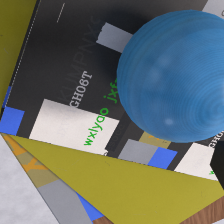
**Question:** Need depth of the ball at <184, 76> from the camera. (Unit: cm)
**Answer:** 10.4 cm

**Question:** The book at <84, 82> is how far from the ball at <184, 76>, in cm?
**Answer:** 7.2 cm

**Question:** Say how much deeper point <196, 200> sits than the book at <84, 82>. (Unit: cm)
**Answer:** 14.8 cm

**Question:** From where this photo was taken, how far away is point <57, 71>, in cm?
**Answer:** 15.0 cm

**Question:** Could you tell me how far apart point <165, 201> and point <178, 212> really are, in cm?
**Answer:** 3.1 cm

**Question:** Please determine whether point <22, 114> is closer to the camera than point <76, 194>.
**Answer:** yes

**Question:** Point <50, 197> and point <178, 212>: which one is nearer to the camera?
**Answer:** point <50, 197>

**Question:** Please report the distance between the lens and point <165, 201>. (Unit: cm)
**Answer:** 29.2 cm

